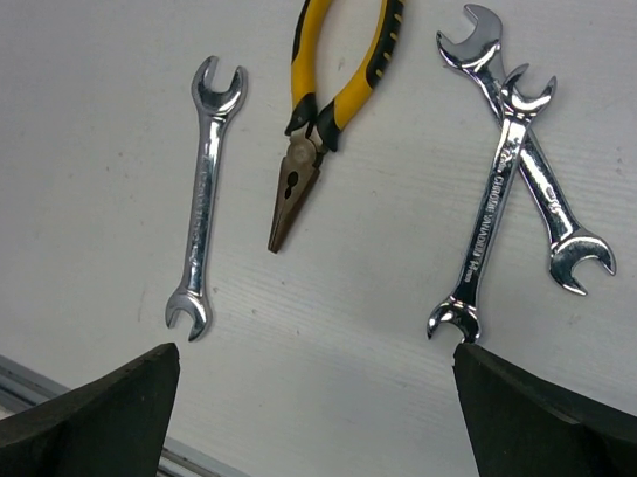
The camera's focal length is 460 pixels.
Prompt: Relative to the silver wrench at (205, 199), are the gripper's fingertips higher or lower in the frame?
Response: Lower.

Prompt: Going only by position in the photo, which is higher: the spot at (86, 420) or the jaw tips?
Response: The jaw tips.

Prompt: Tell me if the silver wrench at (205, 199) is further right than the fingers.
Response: No.

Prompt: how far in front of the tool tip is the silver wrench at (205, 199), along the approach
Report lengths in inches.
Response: 6.3

